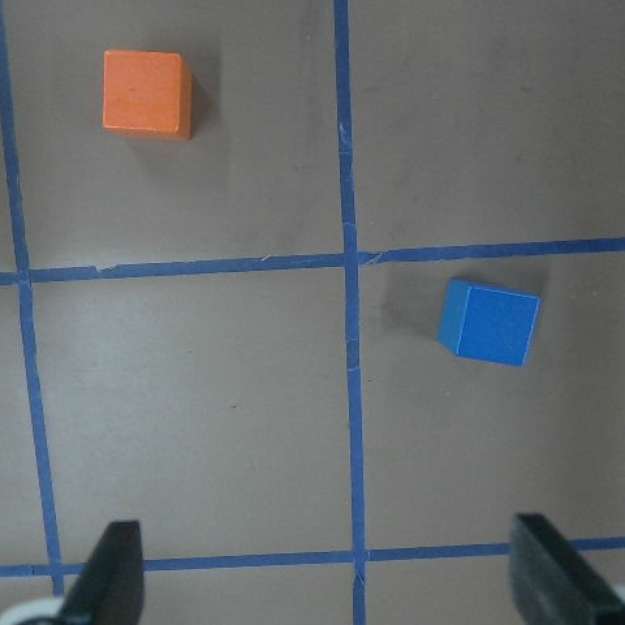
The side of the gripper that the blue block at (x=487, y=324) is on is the right.
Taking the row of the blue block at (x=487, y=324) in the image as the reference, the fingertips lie below it.
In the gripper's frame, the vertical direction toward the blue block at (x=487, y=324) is up.
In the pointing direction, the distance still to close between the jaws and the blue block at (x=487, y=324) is 25 centimeters.
